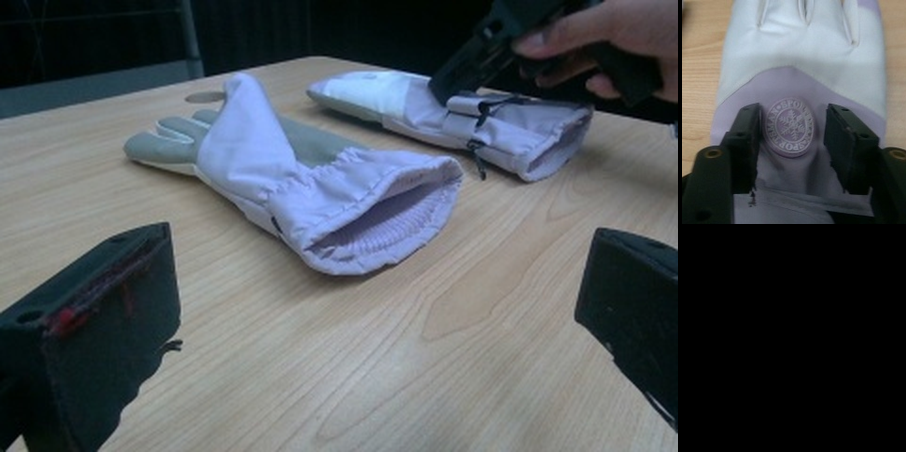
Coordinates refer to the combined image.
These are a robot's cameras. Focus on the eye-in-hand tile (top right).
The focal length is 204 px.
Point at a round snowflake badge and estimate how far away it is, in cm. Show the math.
Position in the image: (790, 127)
Edges: (789, 98), (789, 157)
Size in pixels = 157 - 98 = 59 px
Real size ≈ 2.7 cm
Depth = focal length × real size / size in pixels = 204 × 2.7 / 59 = 9.3 cm
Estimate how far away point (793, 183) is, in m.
0.090
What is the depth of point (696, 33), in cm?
18.8
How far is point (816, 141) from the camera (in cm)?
9.5
